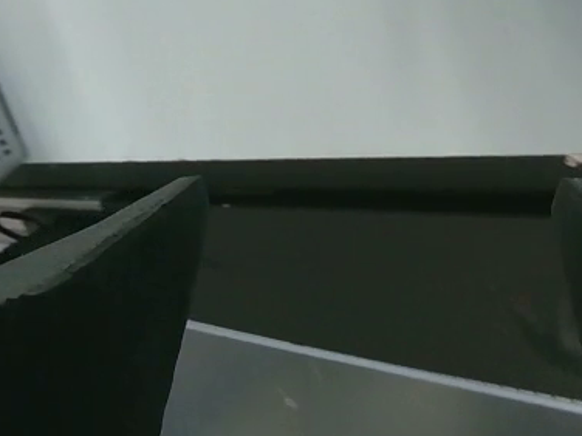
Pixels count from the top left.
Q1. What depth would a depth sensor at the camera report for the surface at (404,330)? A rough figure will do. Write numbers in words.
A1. Thirty-eight centimetres

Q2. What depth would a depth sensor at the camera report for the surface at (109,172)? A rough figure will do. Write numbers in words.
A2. Fifty-one centimetres

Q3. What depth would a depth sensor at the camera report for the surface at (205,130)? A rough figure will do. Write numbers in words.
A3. Forty-two centimetres

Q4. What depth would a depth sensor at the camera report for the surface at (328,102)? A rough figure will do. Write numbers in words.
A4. Thirty-five centimetres

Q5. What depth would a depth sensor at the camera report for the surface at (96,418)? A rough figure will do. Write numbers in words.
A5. Ten centimetres

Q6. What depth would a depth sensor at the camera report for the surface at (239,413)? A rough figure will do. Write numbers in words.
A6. Fifty-one centimetres

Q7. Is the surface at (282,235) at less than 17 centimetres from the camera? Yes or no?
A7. No

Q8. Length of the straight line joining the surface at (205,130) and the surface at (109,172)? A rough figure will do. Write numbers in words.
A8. Thirteen centimetres

